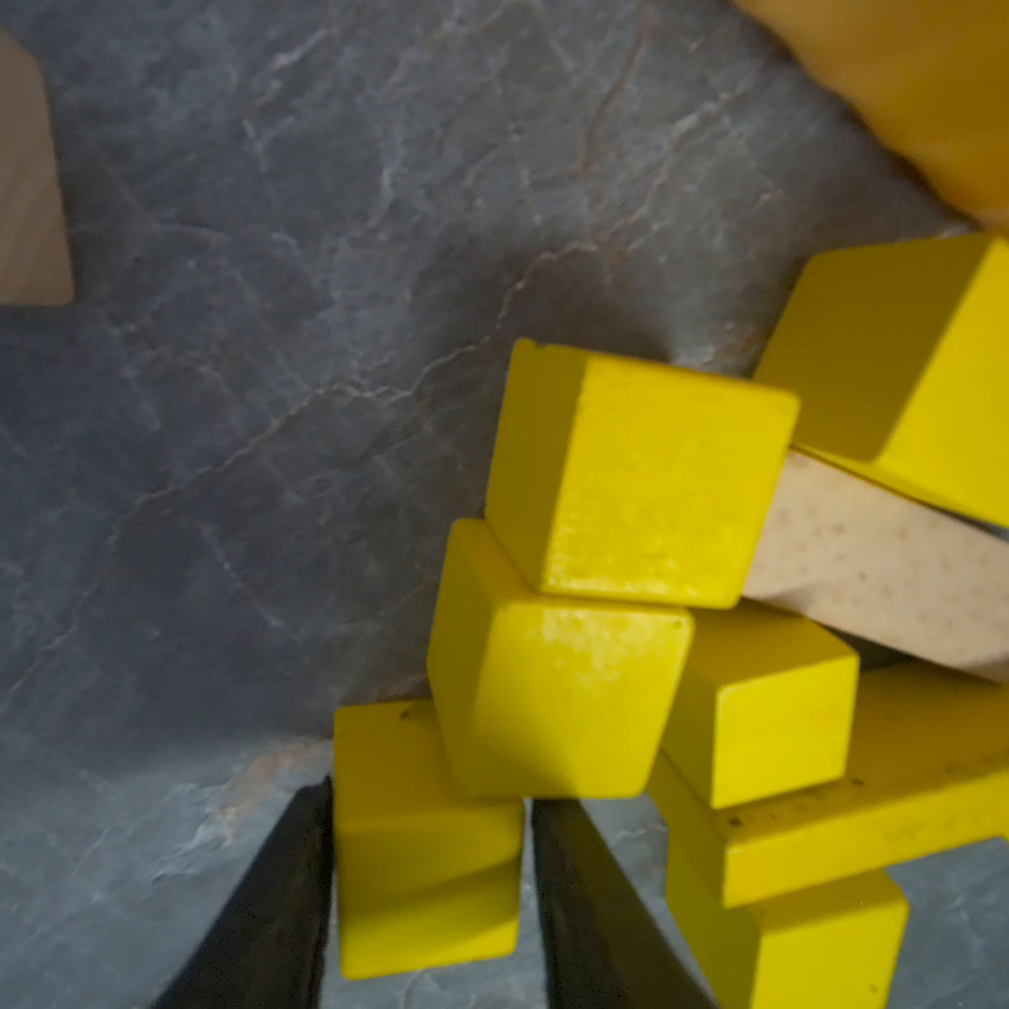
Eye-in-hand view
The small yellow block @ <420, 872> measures three centimetres across.
